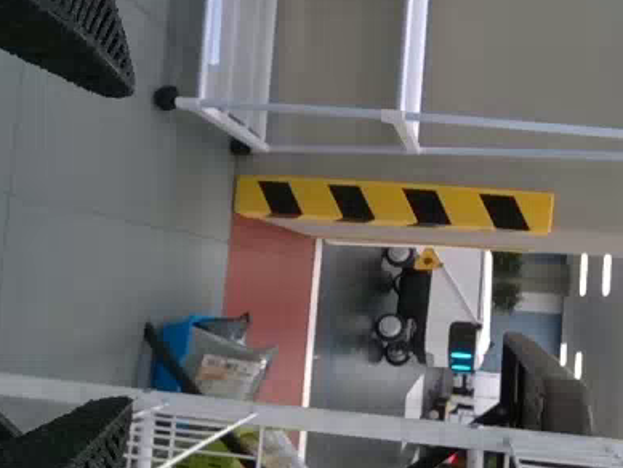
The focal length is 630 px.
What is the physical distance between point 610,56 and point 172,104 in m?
1.00

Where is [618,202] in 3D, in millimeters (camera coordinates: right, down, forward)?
(707, -73, 1381)

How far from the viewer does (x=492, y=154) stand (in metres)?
1.40

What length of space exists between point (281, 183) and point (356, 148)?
21.8cm

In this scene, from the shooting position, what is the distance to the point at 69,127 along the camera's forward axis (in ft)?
3.57

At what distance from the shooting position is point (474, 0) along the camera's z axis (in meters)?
1.53

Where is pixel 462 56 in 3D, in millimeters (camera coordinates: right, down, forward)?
(370, -435, 1521)

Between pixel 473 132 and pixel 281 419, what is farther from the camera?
pixel 473 132

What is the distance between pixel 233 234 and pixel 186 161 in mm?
292

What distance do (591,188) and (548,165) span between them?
11.2 cm

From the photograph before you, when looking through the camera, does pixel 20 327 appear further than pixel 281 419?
Yes

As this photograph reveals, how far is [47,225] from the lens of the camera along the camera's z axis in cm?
105.5

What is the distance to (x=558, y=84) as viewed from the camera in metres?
1.45

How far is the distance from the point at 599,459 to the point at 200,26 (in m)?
1.28

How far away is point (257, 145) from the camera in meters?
1.54

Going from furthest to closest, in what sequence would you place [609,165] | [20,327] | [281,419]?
[609,165] → [20,327] → [281,419]

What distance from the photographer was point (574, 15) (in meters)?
1.45

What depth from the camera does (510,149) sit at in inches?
53.82

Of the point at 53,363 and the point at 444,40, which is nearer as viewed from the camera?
the point at 53,363

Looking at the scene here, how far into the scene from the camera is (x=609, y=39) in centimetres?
142.3

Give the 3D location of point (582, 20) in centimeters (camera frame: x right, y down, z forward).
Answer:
(64.6, -51.3, 144.7)

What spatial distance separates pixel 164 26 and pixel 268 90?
37.5 cm

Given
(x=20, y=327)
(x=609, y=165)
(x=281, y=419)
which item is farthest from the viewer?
(x=609, y=165)
